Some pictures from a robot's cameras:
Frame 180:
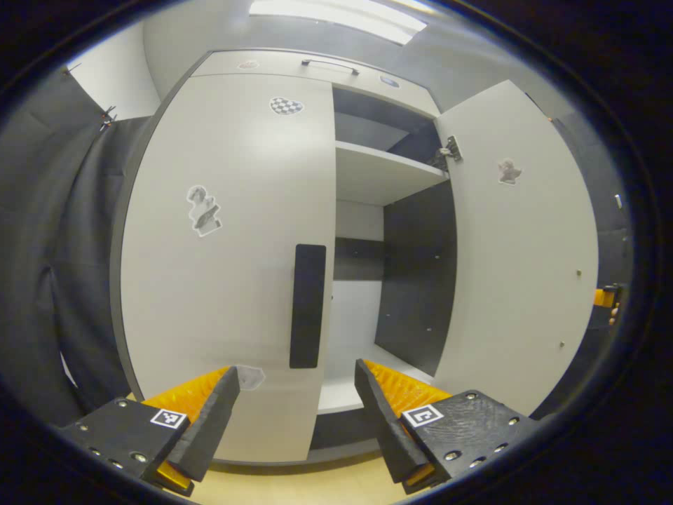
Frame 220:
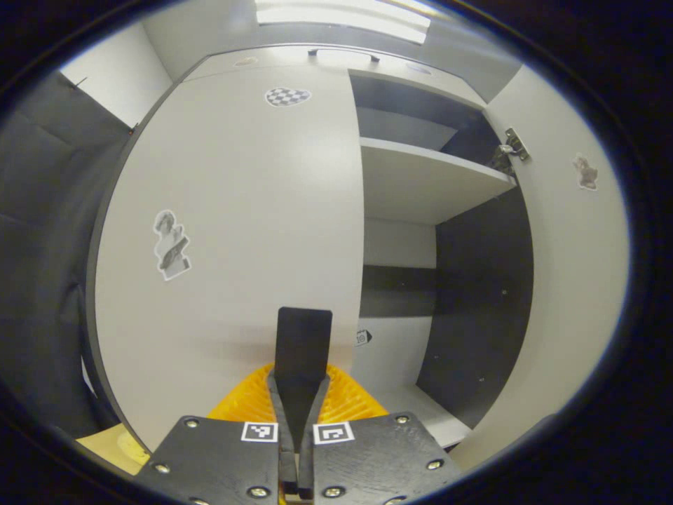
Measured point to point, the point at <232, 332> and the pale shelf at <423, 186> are 30.2 cm apart.
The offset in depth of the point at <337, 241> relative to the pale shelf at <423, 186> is -12.7 cm.
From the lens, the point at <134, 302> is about 13.1 cm away.
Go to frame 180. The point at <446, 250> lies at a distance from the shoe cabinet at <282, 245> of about 31.8 cm.
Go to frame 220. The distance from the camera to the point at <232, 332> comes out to 14.1 cm.
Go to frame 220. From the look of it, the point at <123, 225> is 13.9 cm from the camera.
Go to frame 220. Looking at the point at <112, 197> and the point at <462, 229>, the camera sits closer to the point at <112, 197>.
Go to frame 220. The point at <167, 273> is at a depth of 14.1 cm.
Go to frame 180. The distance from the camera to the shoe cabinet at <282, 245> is 24.3 cm.
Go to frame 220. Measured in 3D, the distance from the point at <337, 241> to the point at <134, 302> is 18.6 cm.
